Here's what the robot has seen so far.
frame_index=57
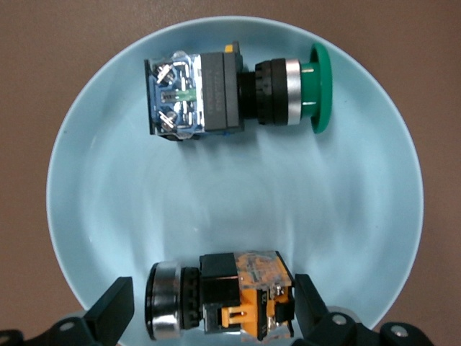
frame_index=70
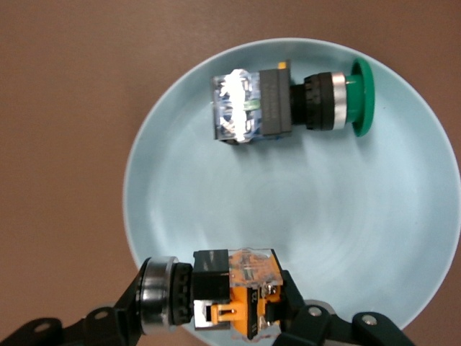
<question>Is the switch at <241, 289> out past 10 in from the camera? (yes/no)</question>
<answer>No.</answer>
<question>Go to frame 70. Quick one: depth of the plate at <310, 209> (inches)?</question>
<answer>About 6.7 in.</answer>
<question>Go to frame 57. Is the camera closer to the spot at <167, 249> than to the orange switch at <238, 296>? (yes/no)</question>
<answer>No.</answer>
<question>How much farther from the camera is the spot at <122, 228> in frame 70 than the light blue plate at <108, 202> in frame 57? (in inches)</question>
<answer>1.4 in.</answer>
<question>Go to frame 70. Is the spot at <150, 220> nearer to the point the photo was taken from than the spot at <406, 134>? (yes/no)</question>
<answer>No.</answer>
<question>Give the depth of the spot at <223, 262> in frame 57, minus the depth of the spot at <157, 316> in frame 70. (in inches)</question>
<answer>0.9 in.</answer>
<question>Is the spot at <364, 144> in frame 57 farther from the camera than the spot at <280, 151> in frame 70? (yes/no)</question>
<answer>No.</answer>
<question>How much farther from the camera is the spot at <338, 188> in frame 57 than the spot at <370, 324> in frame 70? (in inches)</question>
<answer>1.9 in.</answer>
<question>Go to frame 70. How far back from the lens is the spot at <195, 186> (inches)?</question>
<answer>About 7.0 in.</answer>
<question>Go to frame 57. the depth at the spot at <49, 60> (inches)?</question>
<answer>About 6.0 in.</answer>
